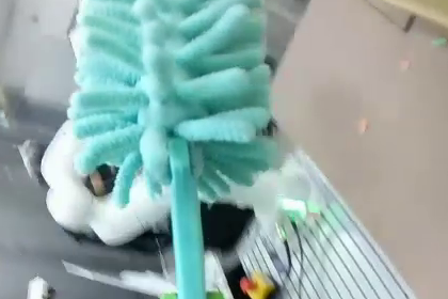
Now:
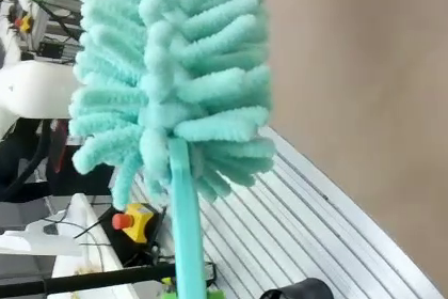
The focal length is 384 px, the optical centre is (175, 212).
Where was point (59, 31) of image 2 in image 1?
hidden
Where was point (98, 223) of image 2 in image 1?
[226, 282]
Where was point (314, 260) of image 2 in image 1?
out of view
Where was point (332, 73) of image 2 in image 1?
[420, 215]
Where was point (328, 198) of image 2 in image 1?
[407, 295]
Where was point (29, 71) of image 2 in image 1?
hidden
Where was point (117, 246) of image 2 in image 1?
out of view
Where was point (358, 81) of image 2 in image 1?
[435, 224]
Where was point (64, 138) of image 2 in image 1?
hidden
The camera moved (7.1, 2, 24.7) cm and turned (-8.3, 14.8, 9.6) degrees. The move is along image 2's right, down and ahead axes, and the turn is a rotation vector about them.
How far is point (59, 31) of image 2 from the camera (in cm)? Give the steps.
In image 1: hidden, so can't triangulate
Depth by eye ≈ 198.2 cm
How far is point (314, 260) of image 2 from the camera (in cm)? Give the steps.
In image 1: out of view, so can't triangulate
Depth by eye ≈ 58.6 cm
